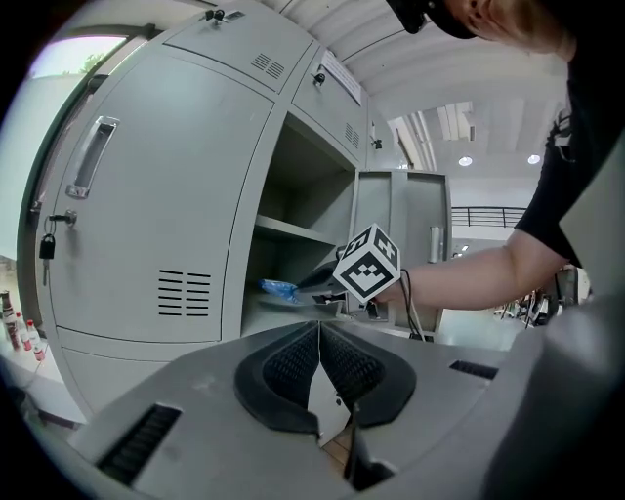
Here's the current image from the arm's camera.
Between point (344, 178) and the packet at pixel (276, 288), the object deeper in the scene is point (344, 178).
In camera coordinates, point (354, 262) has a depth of 0.181 metres.
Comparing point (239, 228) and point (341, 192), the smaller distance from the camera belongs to point (239, 228).
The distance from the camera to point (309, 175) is 0.484 metres.
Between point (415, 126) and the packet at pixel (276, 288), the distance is 5.318 metres.
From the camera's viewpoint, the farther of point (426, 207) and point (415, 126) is point (415, 126).
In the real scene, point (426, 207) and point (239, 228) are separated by 0.416 metres, point to point.
